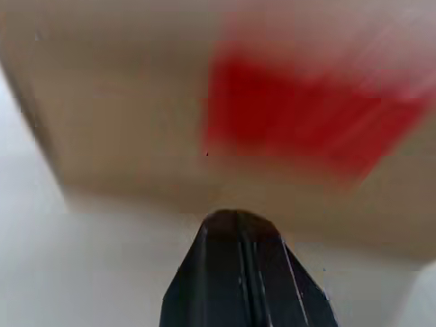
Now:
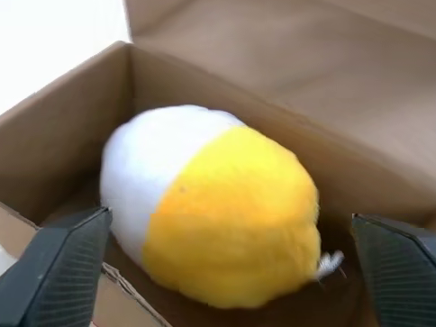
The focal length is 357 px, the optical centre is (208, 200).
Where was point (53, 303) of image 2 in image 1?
on the gripper
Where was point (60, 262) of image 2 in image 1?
on the gripper
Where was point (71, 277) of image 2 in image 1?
on the gripper
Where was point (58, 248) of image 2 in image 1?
on the gripper
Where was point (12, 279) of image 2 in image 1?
on the gripper
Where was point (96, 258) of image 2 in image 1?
on the gripper
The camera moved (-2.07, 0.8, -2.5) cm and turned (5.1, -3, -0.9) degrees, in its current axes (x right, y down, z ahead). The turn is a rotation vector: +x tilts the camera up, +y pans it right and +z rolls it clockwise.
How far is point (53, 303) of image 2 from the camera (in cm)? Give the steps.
Same point in image 1: it moves with the camera, so can't triangulate
Depth ≈ 6.4 cm
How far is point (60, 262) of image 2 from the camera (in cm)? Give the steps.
Same point in image 1: it moves with the camera, so can't triangulate
Depth ≈ 6.7 cm
